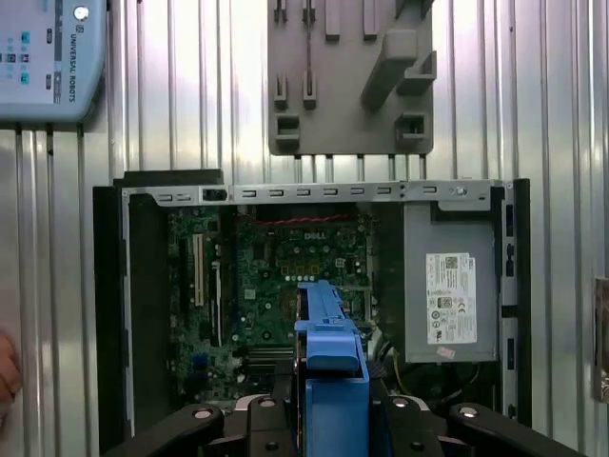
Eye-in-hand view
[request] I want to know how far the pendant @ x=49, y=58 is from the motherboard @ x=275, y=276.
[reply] 38.0cm.
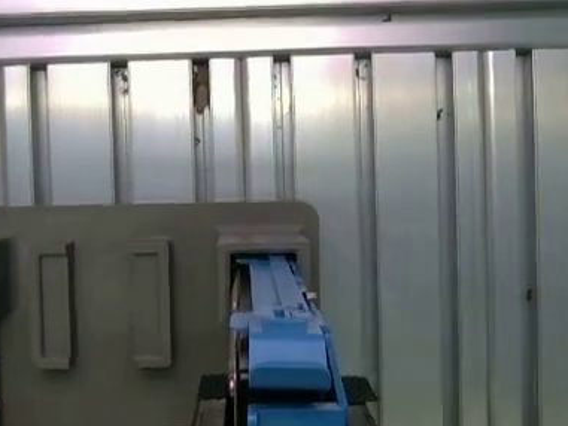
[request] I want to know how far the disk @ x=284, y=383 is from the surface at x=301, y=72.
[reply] 19.0cm.
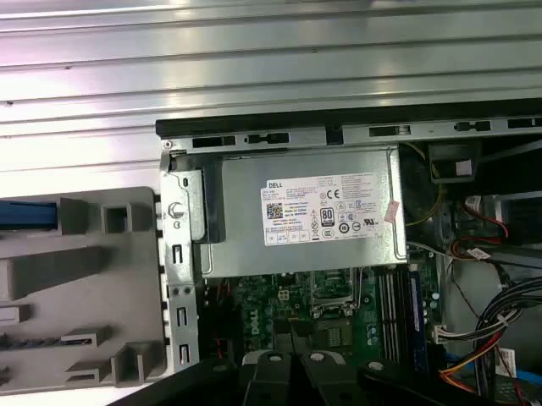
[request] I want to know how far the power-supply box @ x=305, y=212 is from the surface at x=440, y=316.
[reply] 23.9cm.
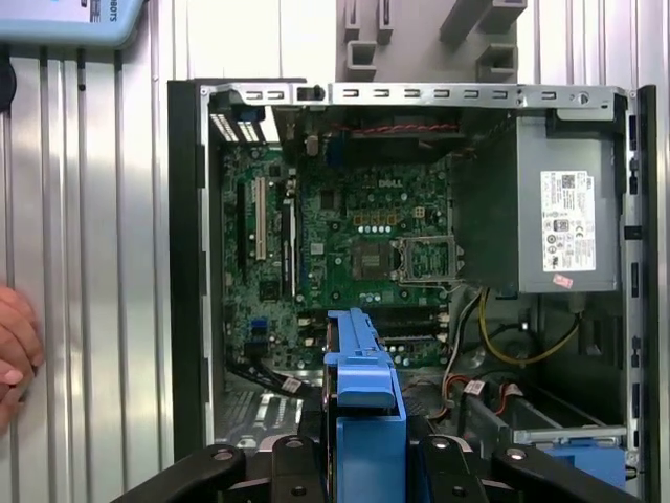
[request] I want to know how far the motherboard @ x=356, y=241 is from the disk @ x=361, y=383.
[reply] 32.7cm.
